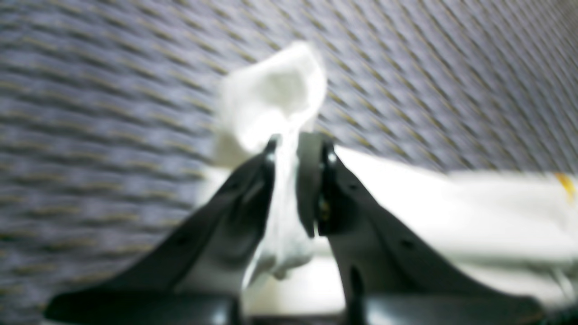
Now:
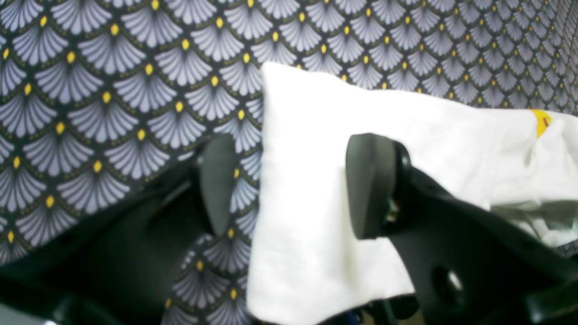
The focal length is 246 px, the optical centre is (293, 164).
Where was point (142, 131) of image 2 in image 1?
hidden
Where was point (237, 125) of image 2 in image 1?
hidden
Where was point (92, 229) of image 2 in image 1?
on the gripper
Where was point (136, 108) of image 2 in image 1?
hidden
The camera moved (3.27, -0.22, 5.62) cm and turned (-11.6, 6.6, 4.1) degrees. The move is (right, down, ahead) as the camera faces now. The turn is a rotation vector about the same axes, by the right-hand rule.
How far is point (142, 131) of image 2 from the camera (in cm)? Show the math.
In image 1: hidden, so can't triangulate
Depth ≈ 14.6 cm
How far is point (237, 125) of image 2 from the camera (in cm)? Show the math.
In image 1: hidden, so can't triangulate
Depth ≈ 16.4 cm
